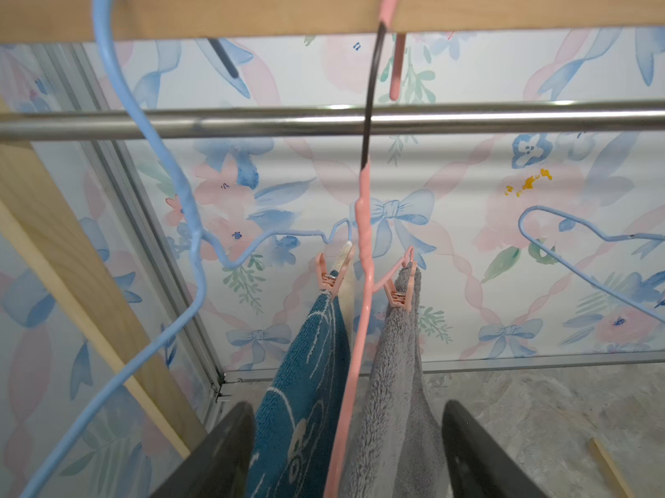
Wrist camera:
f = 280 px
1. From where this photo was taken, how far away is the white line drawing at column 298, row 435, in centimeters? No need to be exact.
22 centimeters
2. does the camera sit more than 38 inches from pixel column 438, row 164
No
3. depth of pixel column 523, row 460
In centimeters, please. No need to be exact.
48 centimeters
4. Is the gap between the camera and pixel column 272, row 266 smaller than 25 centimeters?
No
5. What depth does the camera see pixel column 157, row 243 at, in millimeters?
481 millimeters
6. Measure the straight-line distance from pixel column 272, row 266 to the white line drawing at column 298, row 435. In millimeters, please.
335 millimeters
